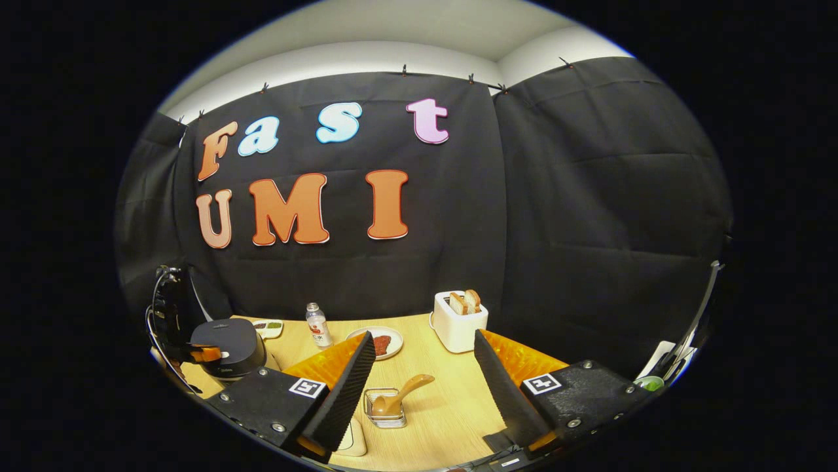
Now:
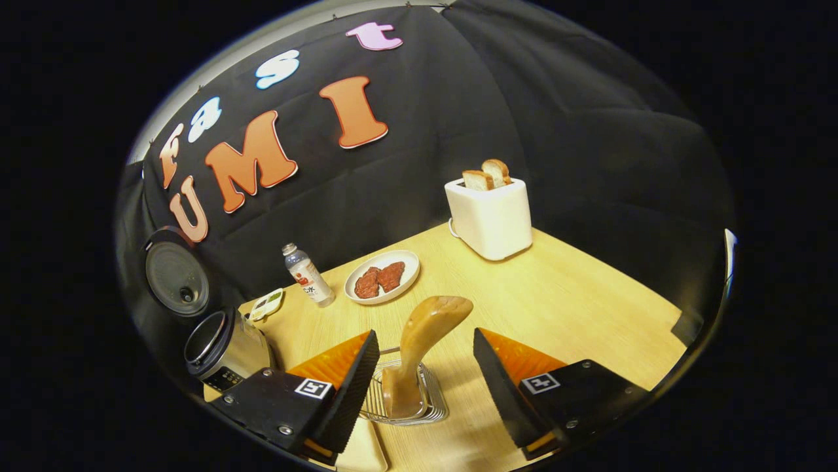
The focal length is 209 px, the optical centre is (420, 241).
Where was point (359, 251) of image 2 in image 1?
[356, 315]
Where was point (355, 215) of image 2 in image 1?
[361, 289]
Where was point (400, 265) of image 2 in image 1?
[388, 338]
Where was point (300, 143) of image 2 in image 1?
[336, 218]
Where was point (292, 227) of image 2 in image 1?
[306, 279]
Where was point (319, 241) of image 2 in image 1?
[325, 298]
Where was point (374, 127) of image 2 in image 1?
[398, 227]
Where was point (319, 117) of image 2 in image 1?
[359, 199]
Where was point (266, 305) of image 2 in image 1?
[266, 329]
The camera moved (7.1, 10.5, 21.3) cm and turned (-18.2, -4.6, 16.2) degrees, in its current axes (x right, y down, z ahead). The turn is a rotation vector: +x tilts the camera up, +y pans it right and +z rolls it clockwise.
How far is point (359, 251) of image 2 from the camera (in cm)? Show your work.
In image 1: (356, 315)
Lens distortion: too large to triangulate
Estimated depth ≈ 72.0 cm
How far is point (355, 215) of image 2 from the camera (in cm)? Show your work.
In image 1: (361, 289)
Lens distortion: too large to triangulate
Estimated depth ≈ 66.2 cm
